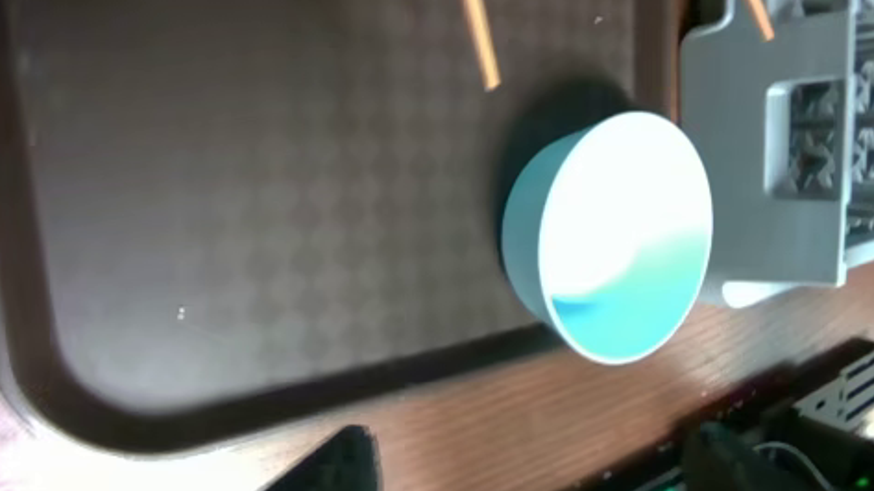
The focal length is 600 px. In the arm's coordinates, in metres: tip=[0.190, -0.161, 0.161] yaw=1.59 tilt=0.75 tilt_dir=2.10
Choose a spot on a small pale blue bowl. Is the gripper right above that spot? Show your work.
Small pale blue bowl: at (606, 216)
Spot straight below the gripper: (243, 290)
Error right in the picture ≈ 0.190 m
Error up in the picture ≈ 0.020 m
Picture right, in the arm's axes = (cos(yaw), sin(yaw)) = (cos(1.59), sin(1.59)) = (-0.019, 1.000)
Picture up, in the arm's axes = (-sin(yaw), cos(yaw)) = (-1.000, -0.019)
Move = error right · picture right + error up · picture up = 0.190 · (-0.019, 1.000) + 0.020 · (-1.000, -0.019) = (-0.024, 0.190) m
Target = tip + move = (0.190, -0.161) + (-0.024, 0.190) = (0.166, 0.029) m
Length of the move = √((-0.024)² + 0.190²) = 0.192 m
Lined up (within 0.02 m)? 0.192 ≥ 0.02, so no
